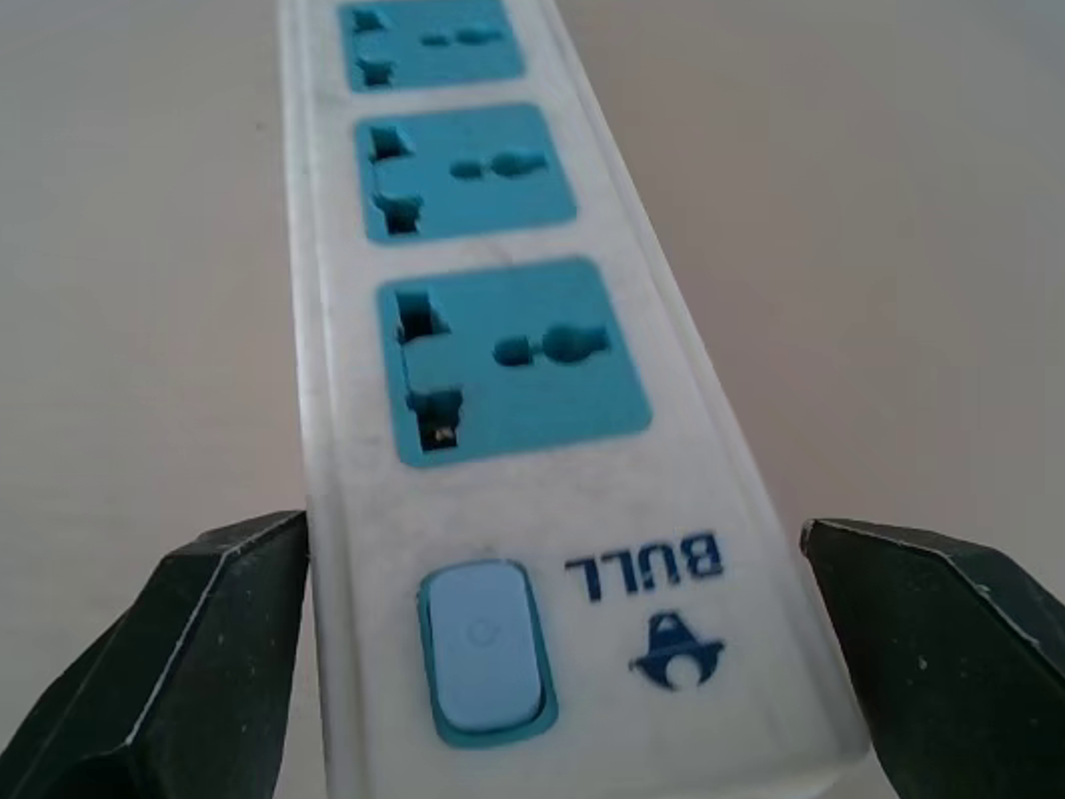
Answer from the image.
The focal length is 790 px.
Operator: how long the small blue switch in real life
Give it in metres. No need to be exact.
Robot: 0.02 m
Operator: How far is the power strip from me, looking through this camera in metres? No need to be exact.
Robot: 0.10 m
